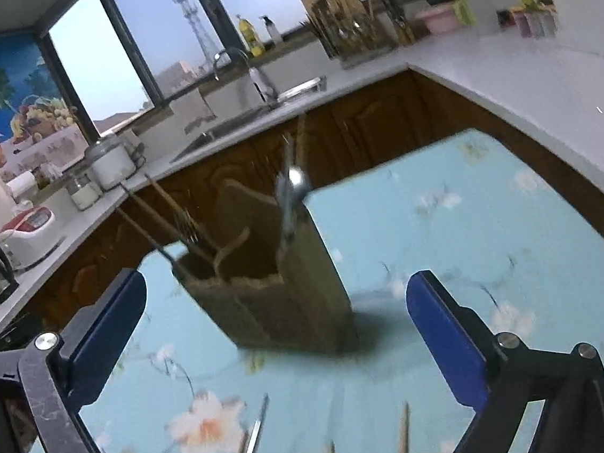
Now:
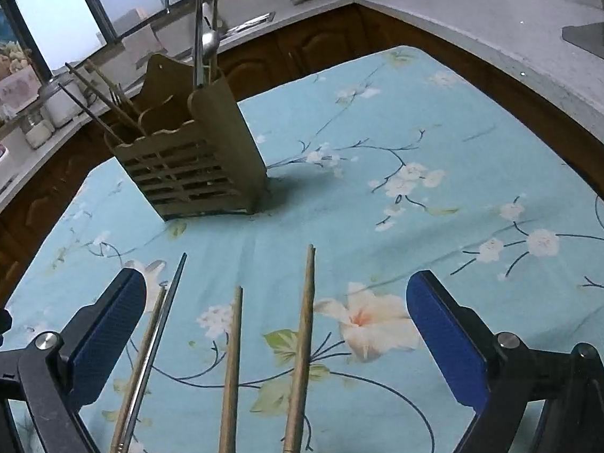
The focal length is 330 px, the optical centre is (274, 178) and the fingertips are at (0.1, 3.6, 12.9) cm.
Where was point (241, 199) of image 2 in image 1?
[325, 342]
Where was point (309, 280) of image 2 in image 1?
[403, 440]
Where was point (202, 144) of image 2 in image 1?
[290, 301]
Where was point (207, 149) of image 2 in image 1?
[294, 304]
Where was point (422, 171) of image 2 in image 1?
[515, 314]
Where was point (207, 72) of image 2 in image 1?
[294, 218]
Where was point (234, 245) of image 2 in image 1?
[321, 393]
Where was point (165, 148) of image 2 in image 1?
[246, 296]
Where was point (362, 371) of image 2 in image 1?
out of view
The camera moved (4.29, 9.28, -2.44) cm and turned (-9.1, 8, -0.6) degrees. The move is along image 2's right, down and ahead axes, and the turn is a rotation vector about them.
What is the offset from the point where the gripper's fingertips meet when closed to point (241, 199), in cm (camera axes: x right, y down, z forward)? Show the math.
Match in image 1: (325, 342)
Lens distortion: too large to triangulate
Estimated depth ~ 34.3 cm
Right of the camera = (x - centre x) * depth / focal length = (241 - 274) * 34.3 / 330 = -3.4 cm
Down from the camera = (y - centre y) * depth / focal length = (199 - 178) * 34.3 / 330 = 2.2 cm
From the fingertips = (right, down, depth) - fingertips = (-3.4, 2.2, 34.3) - (0.1, 3.6, 12.9) = (-3.5, -1.4, 21.4) cm
Between the fingers? no
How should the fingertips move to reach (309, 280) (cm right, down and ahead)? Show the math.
Match in image 1: (403, 440)
Lens distortion: too large to triangulate
Estimated depth ~ 24.4 cm
Right of the camera ~ 2.7 cm
Down from the camera ~ 7.9 cm
From the fingertips = (right, down, depth) - fingertips = (2.7, 7.9, 24.4) - (0.1, 3.6, 12.9) = (2.6, 4.3, 11.5) cm
Between the fingers? no
